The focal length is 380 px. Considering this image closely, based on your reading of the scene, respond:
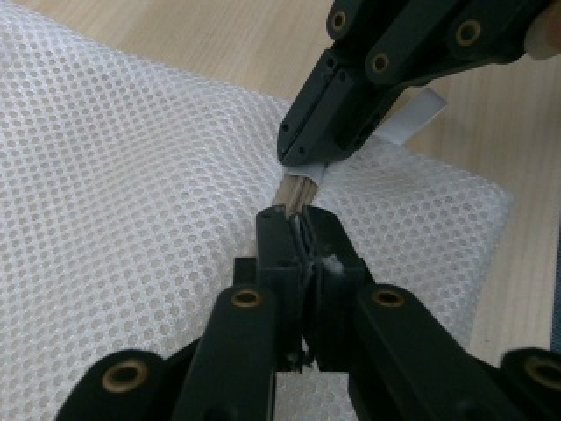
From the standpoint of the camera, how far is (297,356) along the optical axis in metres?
0.08

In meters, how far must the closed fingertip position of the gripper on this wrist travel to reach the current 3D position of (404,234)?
0.04

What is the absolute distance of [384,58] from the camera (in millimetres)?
98

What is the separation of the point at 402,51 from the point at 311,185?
0.184 feet

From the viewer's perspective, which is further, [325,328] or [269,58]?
[269,58]

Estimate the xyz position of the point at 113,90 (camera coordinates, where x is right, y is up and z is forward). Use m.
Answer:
(-0.064, 0.046, 0.142)

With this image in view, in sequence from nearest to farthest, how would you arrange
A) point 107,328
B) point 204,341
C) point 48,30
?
point 204,341
point 107,328
point 48,30

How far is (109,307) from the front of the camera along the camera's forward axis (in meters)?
0.11

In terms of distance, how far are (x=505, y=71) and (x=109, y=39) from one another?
0.18 meters

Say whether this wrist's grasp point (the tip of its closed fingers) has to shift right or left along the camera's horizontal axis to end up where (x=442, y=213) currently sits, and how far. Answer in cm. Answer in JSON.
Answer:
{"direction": "right", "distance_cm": 4.8}

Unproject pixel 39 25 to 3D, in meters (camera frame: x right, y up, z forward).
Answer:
(-0.096, 0.074, 0.145)

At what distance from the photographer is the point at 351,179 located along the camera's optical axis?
0.14 m

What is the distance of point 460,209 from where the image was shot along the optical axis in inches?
4.98

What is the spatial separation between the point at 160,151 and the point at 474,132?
0.13 m

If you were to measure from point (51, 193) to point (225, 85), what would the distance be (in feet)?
0.24

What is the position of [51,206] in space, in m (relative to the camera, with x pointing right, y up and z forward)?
(-0.077, 0.001, 0.123)

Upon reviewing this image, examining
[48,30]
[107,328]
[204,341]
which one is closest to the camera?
[204,341]

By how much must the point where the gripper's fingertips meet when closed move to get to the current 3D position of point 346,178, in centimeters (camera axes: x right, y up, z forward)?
(1.8, 1.8, 2.2)

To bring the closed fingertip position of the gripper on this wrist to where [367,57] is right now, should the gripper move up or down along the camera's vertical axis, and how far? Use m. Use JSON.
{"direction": "up", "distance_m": 0.046}

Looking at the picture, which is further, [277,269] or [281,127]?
[281,127]

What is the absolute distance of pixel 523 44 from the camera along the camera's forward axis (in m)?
0.09

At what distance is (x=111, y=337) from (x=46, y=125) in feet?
0.27

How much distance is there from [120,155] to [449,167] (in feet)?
0.38

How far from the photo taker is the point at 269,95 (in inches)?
5.74

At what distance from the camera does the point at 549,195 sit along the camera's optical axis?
0.15m

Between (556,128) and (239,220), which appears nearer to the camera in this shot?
(239,220)

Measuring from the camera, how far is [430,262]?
12.2cm
